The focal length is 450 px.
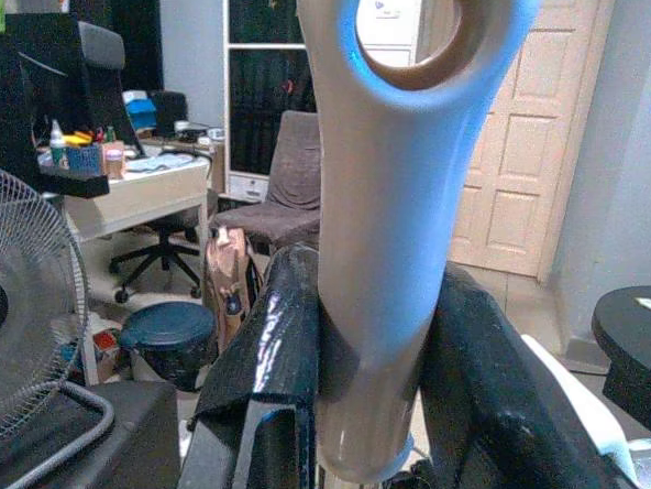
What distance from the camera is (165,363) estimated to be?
3.830 feet

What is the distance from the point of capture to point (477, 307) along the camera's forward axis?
74 millimetres

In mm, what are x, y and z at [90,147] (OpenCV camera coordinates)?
(-614, -255, 1160)

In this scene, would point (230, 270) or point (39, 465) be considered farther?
point (230, 270)

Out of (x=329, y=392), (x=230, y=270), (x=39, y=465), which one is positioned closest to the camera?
(x=329, y=392)

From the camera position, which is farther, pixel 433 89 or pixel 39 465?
pixel 39 465

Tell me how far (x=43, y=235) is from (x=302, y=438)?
0.91 metres

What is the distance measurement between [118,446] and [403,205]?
0.96 m

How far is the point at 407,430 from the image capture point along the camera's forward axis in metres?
0.09

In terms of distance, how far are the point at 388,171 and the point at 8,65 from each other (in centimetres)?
113.9

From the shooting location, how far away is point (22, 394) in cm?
76.4

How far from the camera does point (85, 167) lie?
115.9cm

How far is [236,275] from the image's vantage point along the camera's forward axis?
4.832ft

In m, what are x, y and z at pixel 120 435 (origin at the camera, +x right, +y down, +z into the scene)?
(-0.396, 0.368, 0.865)

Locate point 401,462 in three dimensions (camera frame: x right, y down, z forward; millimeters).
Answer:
(17, 48, 99)

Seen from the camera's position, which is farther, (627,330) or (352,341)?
(627,330)

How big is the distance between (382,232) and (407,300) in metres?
0.01

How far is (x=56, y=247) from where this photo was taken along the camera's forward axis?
0.83 meters

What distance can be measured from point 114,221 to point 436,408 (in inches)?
50.05

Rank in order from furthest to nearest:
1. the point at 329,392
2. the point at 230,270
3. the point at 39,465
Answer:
1. the point at 230,270
2. the point at 39,465
3. the point at 329,392

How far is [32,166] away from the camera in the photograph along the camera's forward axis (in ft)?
3.23

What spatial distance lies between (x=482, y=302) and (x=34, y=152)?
1.15 metres

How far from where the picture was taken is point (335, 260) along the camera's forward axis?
0.07 m
